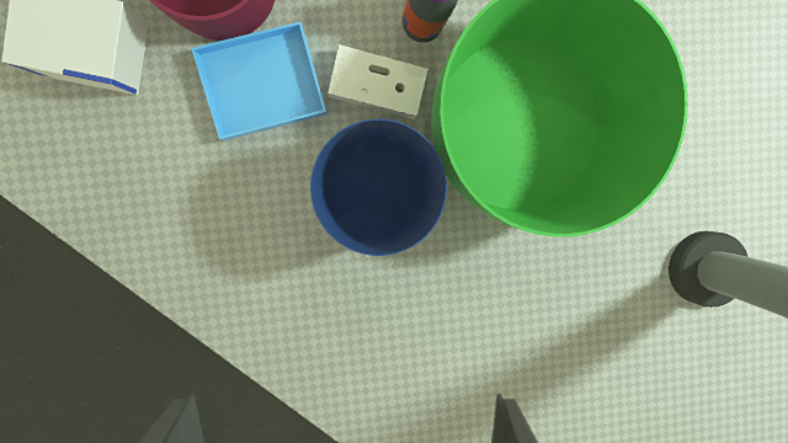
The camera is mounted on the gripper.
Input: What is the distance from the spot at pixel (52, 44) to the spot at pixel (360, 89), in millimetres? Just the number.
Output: 283
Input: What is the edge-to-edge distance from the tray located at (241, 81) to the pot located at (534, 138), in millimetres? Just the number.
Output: 110
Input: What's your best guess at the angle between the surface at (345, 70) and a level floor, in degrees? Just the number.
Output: 0
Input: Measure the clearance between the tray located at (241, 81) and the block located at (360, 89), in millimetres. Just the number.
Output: 7
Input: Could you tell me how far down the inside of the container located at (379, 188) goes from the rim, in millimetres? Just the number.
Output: 106
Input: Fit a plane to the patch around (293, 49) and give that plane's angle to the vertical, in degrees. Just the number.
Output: 90
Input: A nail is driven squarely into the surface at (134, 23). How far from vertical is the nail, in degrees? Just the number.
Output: 90
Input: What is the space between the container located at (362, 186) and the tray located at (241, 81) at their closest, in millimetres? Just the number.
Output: 37
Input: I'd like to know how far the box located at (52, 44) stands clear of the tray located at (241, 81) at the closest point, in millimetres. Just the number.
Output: 52
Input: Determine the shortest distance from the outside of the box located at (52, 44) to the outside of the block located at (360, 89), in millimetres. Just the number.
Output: 194
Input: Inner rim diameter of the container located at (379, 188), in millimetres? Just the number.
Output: 117
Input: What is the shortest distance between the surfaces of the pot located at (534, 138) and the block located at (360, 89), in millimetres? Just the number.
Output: 14
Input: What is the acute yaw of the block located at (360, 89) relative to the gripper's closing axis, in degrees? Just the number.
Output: 13
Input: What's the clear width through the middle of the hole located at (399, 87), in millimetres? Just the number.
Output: 10
